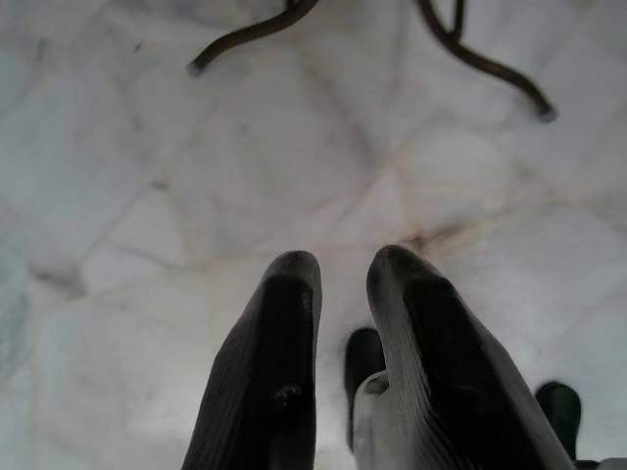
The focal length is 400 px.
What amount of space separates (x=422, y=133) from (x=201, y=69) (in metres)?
0.450

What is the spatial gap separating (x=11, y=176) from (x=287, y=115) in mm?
574

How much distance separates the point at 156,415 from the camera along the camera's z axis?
0.639 meters

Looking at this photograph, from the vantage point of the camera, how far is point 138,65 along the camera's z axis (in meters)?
0.816

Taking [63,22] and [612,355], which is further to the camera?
[63,22]

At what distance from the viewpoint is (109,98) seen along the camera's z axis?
0.810 metres

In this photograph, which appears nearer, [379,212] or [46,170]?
[379,212]

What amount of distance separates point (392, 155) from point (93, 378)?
62.5 centimetres

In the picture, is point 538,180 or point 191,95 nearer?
point 538,180

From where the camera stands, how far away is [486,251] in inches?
26.01

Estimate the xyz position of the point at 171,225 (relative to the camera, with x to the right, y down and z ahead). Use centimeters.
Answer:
(-25.7, -1.5, 70.3)

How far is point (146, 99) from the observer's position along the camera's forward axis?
0.804 metres

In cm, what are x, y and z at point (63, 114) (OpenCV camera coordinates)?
(-52.1, -24.6, 81.2)

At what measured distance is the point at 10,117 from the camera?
81.7cm

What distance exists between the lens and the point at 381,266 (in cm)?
9.3

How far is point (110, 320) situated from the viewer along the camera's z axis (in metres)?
0.666

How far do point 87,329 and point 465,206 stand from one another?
668 millimetres

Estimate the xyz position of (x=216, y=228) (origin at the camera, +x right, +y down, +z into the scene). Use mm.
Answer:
(-175, -10, 688)

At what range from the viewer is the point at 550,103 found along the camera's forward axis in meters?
0.715

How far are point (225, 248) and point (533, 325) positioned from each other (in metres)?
0.516

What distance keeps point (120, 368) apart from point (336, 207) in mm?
445
